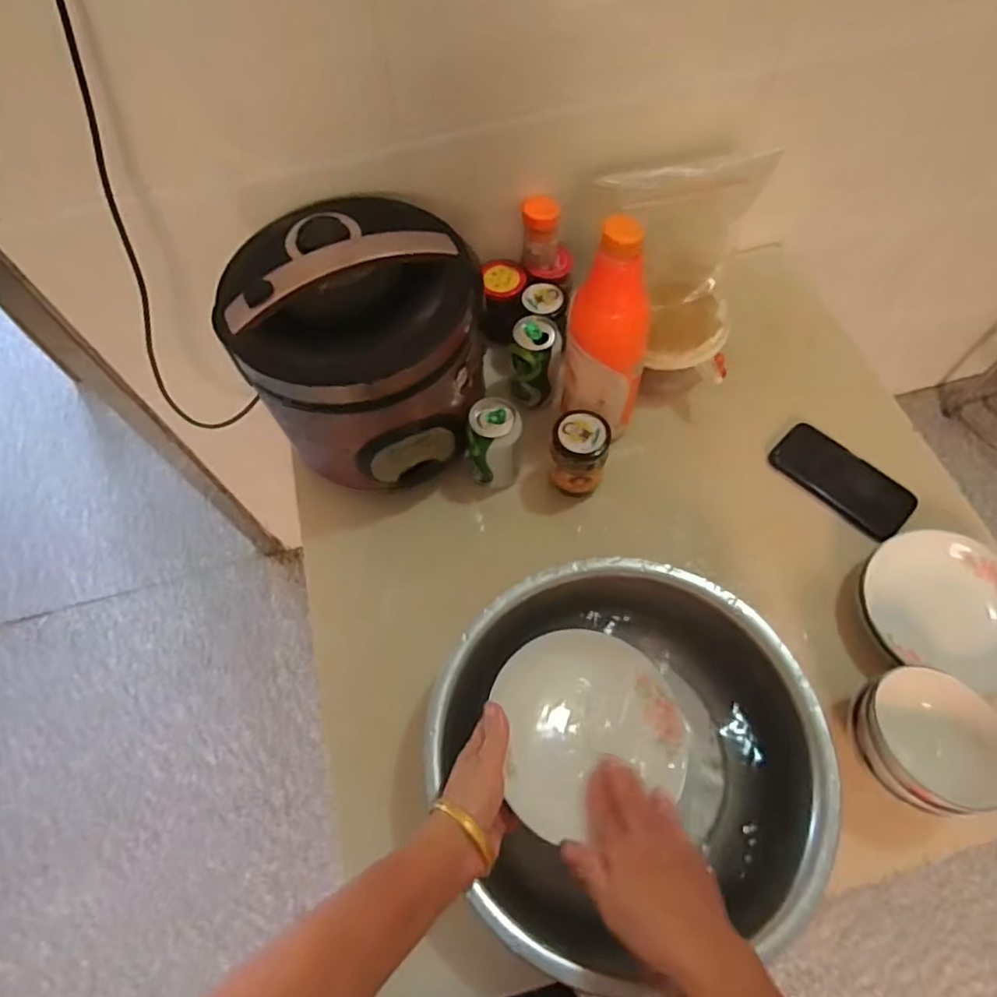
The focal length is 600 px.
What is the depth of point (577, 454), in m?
0.664
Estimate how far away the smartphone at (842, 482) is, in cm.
71.7
